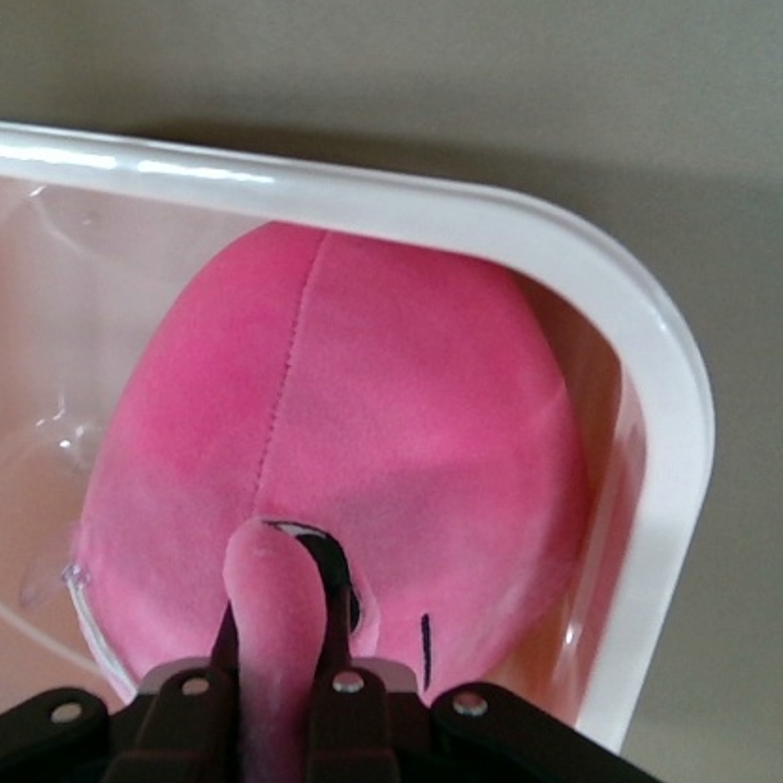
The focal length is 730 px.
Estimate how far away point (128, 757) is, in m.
0.093
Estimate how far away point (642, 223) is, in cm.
27.3
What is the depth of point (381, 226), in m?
0.165
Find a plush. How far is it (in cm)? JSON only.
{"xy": [356, 390], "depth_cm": 18.1}
